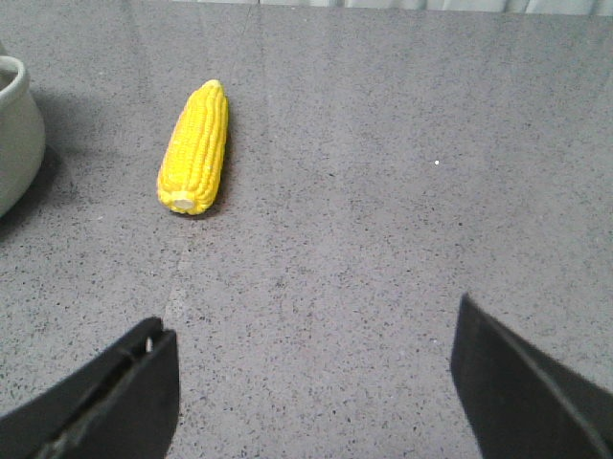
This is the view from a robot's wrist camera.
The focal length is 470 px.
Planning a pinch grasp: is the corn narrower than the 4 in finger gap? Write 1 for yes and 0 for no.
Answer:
1
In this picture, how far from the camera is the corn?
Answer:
15.4 in.
